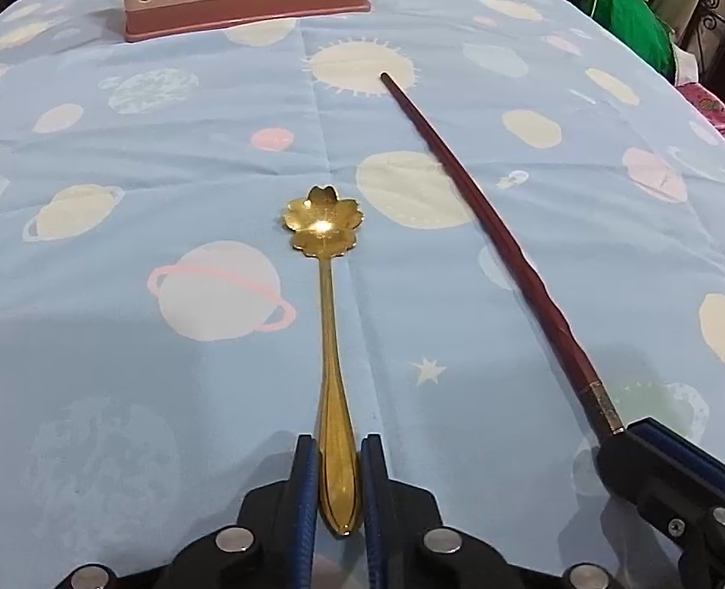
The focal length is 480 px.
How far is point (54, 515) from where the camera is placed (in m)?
0.102

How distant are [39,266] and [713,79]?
156.1 centimetres

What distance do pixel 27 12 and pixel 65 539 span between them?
49.8 centimetres

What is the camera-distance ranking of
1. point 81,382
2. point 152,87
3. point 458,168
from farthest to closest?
1. point 152,87
2. point 458,168
3. point 81,382

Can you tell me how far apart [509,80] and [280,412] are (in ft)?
0.813

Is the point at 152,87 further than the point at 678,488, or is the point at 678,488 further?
the point at 152,87

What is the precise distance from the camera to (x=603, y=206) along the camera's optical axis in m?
0.208

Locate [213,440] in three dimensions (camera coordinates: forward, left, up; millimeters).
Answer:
(124, 42, -41)

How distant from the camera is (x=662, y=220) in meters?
0.210

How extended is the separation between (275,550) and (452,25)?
14.09 inches

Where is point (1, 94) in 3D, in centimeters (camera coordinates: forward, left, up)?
(22.5, 23.4, 13.7)

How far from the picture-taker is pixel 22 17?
0.322m

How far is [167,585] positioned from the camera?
60mm

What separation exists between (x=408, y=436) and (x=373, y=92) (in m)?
0.184

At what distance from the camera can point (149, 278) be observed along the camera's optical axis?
15.4 centimetres

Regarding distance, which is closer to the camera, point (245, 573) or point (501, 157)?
point (245, 573)

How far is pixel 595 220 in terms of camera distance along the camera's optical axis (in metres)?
0.201

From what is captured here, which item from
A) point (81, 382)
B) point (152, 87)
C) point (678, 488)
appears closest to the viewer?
point (678, 488)

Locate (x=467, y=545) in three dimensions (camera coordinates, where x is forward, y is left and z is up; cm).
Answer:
(7.4, -1.9, -4.4)

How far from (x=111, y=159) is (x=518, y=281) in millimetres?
182

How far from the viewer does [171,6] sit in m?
0.263

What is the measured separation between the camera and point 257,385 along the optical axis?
136mm

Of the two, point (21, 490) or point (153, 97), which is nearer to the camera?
point (21, 490)
